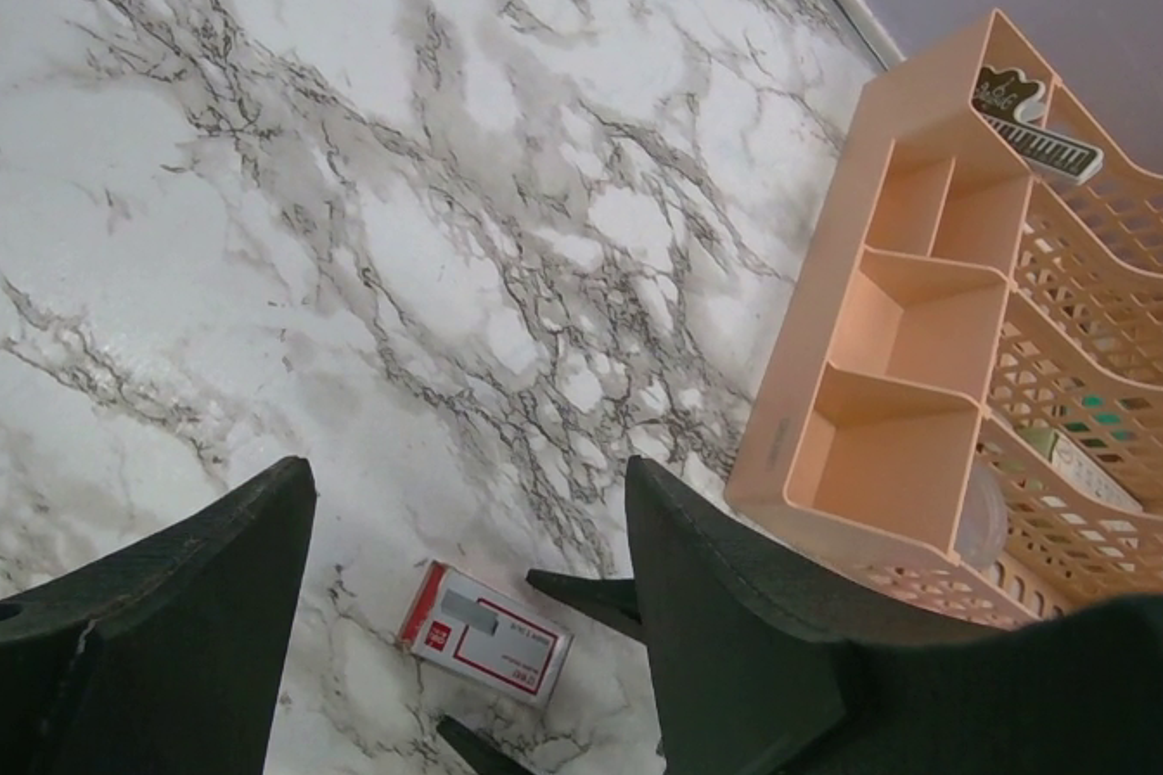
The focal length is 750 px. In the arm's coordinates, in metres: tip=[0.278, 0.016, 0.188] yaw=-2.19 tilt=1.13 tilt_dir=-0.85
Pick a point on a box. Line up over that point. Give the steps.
Box: at (473, 630)
Where the gripper would land: (289, 504)
Gap right in the picture ≈ 0.076 m
Gap up in the picture ≈ -0.051 m
Picture right, in the arm's axes = (cos(yaw), sin(yaw)) = (cos(-2.19), sin(-2.19)) = (-0.580, -0.814)
Picture up, in the arm's axes = (-sin(yaw), cos(yaw)) = (0.814, -0.580)
Move = gap right · picture right + gap up · picture up = 0.076 · (-0.580, -0.814) + (-0.051) · (0.814, -0.580) = (-0.086, -0.032) m
New position = tip + move = (0.278, 0.016) + (-0.086, -0.032) = (0.192, -0.016) m
Distance to move = √((-0.086)² + (-0.032)²) = 0.092 m
Already lined up (within 0.02 m)? 0.092 ≥ 0.02, so no
